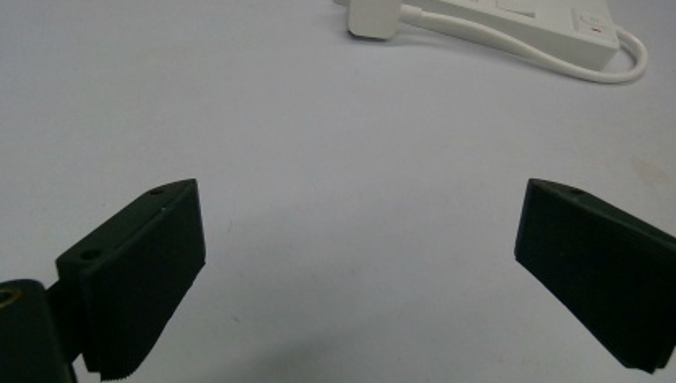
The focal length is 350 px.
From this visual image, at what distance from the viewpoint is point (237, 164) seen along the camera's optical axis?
17.8 cm

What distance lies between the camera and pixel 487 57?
264 mm

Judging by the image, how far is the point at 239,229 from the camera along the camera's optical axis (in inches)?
6.21

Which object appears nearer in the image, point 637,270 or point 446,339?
point 637,270

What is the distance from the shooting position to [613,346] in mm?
72

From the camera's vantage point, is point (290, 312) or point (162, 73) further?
point (162, 73)

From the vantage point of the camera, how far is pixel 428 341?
5.55 inches

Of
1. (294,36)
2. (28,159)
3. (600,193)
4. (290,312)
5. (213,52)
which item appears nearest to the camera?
(290,312)

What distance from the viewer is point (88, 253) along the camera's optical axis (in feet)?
0.204

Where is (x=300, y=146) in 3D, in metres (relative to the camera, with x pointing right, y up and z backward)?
(-0.020, 0.024, -0.190)

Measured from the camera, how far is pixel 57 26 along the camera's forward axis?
22.0 centimetres

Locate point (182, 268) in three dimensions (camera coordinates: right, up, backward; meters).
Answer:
(-0.037, -0.019, -0.084)

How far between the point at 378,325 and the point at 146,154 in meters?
0.137

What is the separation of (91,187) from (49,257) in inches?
1.37

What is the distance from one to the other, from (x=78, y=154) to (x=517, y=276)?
21.8 cm

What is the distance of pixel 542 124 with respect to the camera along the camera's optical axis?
229 mm

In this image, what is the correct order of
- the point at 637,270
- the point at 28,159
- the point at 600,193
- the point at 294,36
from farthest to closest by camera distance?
the point at 294,36
the point at 600,193
the point at 28,159
the point at 637,270

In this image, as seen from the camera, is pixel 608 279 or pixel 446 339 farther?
pixel 446 339

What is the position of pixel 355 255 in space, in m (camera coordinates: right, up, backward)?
(0.008, -0.029, -0.158)

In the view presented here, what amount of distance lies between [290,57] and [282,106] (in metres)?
0.047

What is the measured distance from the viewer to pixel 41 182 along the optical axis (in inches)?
6.20

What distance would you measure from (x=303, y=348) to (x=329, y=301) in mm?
21

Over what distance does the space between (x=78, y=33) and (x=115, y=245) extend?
8.94 inches
